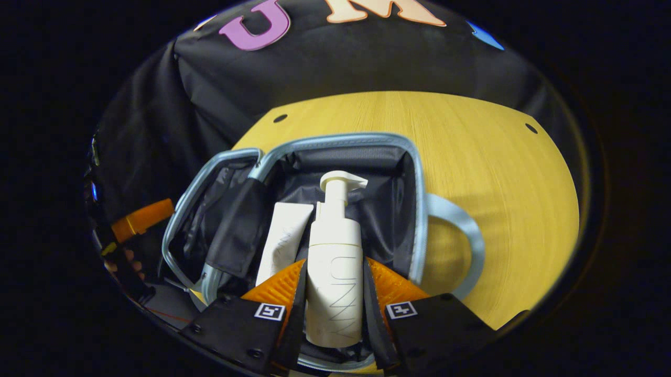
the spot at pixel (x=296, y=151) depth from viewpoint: 0.248 m.
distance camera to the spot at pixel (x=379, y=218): 0.197 m.
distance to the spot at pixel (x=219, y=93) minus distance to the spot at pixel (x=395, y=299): 0.416 m.
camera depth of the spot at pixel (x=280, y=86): 0.487 m.
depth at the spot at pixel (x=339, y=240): 0.121 m.
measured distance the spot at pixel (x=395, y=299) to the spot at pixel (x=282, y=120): 0.593 m.
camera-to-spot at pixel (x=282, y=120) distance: 0.500 m.
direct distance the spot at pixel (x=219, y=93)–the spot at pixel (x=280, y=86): 0.324 m.
